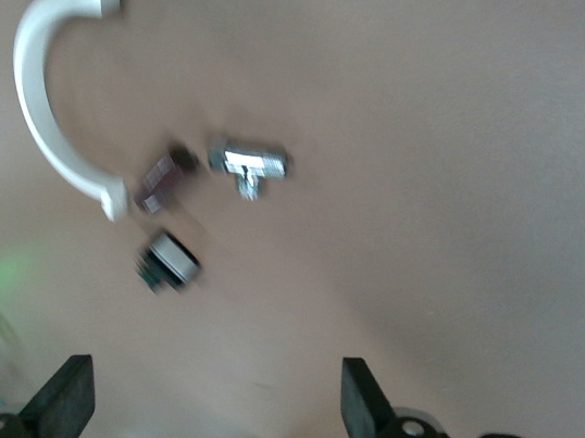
Looking at the wrist camera feed, what's the up/down separation between the white curved bracket at (x=32, y=85) and the gripper's pointing line in inches?

6.3 inches up

How far into the scene is the white curved bracket at (x=32, y=85), counting from the camera in inches?

Roughly 13.9 inches

i need the depth for the dark brown block at (x=156, y=182)
Measure in inches.

Roughly 13.6 inches

sideways move needed to align with the white curved bracket at (x=32, y=85) in inches?

6.6 inches left

The shiny metal fitting at (x=249, y=161) sideways from the fingers: how far in inches?

0.6 inches right

How much should the hand move in the plane perpendicular to the gripper's axis to point right at the dark brown block at (x=156, y=182) in inches?

2.4 inches left, then 3.1 inches up

how far ahead along the gripper direction is the shiny metal fitting at (x=249, y=161)
Measure in inches.

Roughly 6.3 inches

How far above or below the gripper's pointing line does the shiny metal fitting at (x=249, y=161) sit in the in-hand camera in inches?

3.7 inches up

